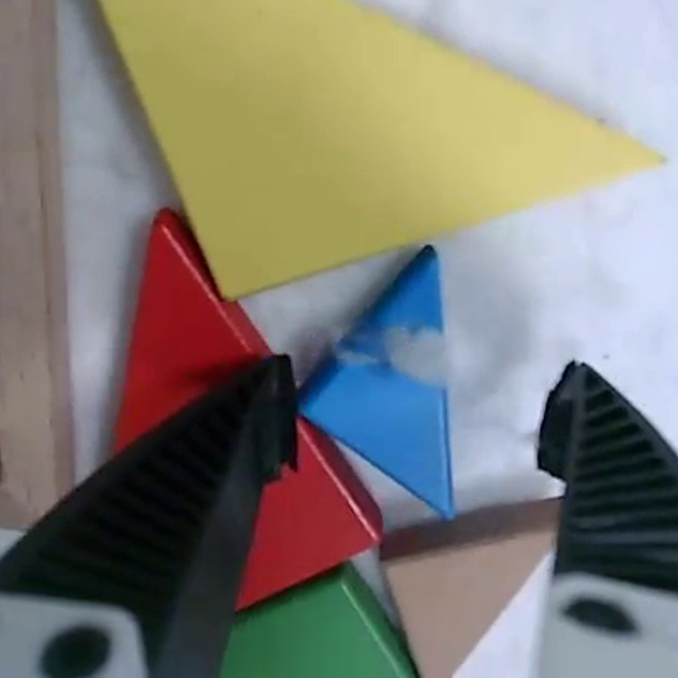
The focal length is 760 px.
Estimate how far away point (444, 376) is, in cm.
12.4
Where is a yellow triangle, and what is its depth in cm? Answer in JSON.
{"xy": [316, 118], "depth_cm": 11.1}
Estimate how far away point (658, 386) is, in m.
0.132
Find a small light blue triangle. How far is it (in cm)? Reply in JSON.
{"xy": [400, 381], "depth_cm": 12.4}
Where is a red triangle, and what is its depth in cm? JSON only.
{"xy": [180, 332], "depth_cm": 12.4}
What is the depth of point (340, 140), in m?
0.112
